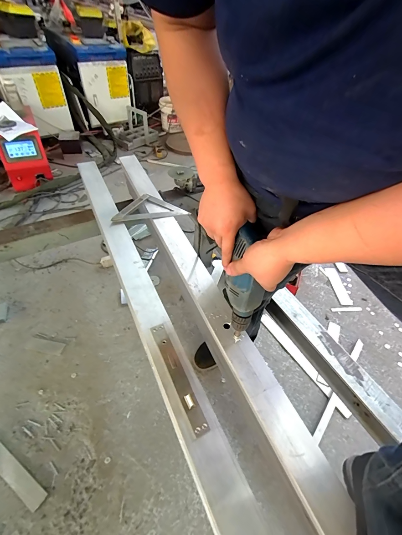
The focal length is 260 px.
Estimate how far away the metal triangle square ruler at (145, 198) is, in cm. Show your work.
Edges: (111, 222), (186, 211)
True size ≈ 25.9 cm
Apparent size = sqrt((186 - 111)^2 + (222 - 211)^2) = 76 px
Depth = focal length * true size / apparent size = 260 * 25.9 / 76 = 88.6 cm
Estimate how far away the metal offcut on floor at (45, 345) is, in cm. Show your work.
Edges: (27, 342), (63, 350)
True size ≈ 15.5 cm
Apparent size = sqrt((63 - 27)^2 + (350 - 342)^2) = 37 px
Depth = focal length * true size / apparent size = 260 * 15.5 / 37 = 108.9 cm
